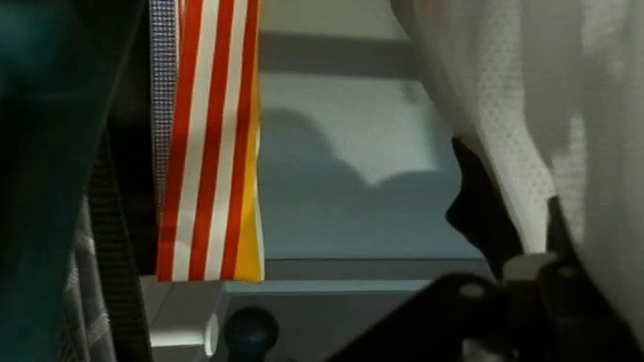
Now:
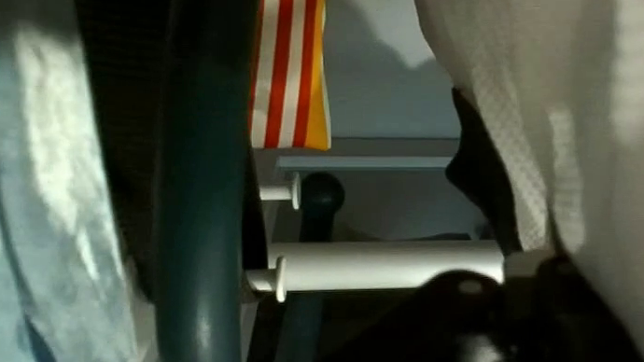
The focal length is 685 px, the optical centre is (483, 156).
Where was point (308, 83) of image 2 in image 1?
[238, 209]
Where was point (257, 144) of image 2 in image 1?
[179, 278]
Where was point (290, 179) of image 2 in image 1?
[206, 320]
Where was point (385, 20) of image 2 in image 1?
[341, 136]
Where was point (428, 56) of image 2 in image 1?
[387, 172]
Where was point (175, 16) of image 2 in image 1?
out of view
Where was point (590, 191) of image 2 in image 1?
moved
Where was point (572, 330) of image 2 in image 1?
on the gripper
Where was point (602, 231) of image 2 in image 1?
on the gripper
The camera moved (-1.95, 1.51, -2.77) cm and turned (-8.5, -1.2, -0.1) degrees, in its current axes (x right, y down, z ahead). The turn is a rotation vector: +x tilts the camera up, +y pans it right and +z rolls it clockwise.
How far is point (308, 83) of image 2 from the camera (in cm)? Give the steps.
Same point in image 1: (238, 209)
Lens distortion: small
Without the rotation = (238, 209) rotated by (8.5, 1.2, 0.1) degrees = (254, 107)
Disparity in x = 254 - 308 = -54 px
Pixels from centre = 254 - 483 = -229 px
Depth = (focal length × move right - pixels from centre × move ahead) / disparity = (685 × (-1.95) - (-229) × (-2.77)) / (-54) = (-1335.75 - 634.33) / (-54) = -1970.08 / (-54) = 36.5 cm
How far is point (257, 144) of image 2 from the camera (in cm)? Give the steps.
Same point in image 1: (179, 278)
Lens distortion: small
Without the rotation = (179, 278) rotated by (8.5, 1.2, 0.1) degrees = (200, 174)
Disparity in x = 200 - 257 = -57 px
Pixels from centre = 200 - 483 = -283 px
Depth = (focal length × move right - pixels from centre × move ahead) / disparity = (685 × (-1.95) - (-283) × (-2.77)) / (-57) = (-1335.75 - 783.91) / (-57) = -2119.66 / (-57) = 37.2 cm
